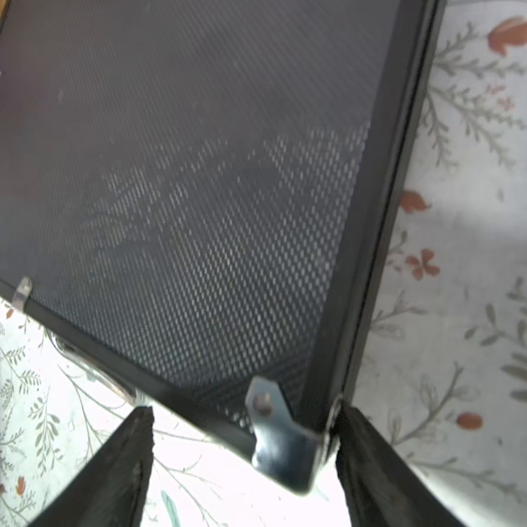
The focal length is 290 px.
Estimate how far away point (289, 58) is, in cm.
10.6
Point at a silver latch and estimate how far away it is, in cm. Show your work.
Position in the image: (290, 447)
Edge pixels: (252, 462), (294, 421)
Apparent size = √((294 - 252)² + (462 - 421)²) = 59 px
Real size ≈ 1.9 cm
Distance = focal length · real size / apparent size = 290 · 1.9 / 59 = 9.3 cm
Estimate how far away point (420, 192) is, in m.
0.13
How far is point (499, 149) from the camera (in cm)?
11.8
